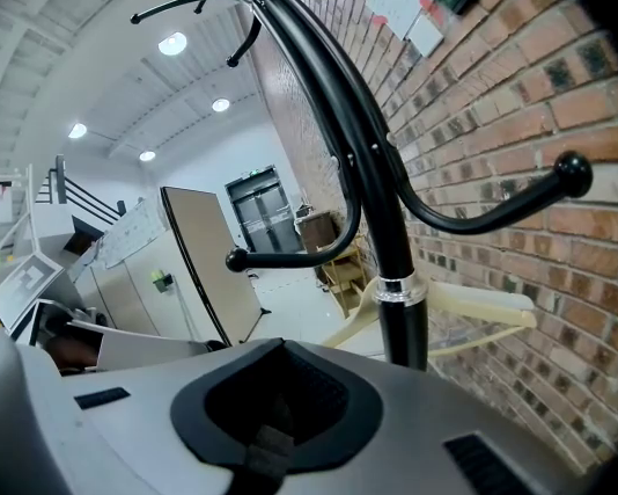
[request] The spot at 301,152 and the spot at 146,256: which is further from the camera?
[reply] the spot at 301,152
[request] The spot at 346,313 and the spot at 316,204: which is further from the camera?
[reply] the spot at 316,204
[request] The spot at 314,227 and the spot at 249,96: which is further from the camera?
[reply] the spot at 249,96
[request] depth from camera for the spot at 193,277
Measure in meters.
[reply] 1.37 m
